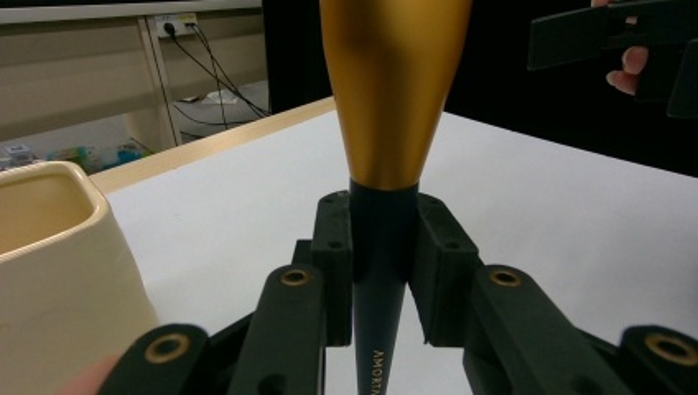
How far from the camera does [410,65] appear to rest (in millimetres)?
61

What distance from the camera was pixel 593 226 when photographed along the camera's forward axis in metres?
0.344

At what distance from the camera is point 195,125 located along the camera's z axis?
6.645 feet

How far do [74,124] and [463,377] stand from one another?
5.397ft

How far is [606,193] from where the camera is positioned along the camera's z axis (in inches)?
15.60

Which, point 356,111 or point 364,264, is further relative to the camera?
point 364,264

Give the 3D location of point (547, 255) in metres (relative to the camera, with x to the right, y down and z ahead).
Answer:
(0.172, 0.051, 0.308)

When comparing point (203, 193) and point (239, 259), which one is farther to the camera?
point (203, 193)

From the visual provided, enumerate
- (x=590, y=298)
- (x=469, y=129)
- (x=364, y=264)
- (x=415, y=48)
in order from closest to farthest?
(x=415, y=48) < (x=364, y=264) < (x=590, y=298) < (x=469, y=129)

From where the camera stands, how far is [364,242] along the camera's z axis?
87 mm

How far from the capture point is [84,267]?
155 millimetres

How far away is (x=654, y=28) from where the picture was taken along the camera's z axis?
6.53 inches

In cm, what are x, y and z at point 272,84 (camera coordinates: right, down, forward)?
(-30.9, -45.8, 144.9)

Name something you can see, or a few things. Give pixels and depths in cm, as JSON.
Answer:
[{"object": "gold ferrule", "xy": [394, 91], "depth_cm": 6.5}]

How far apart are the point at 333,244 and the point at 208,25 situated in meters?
1.745

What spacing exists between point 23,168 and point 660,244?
0.483 m

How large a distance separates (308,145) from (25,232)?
316 millimetres

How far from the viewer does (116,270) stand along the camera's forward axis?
16.9cm
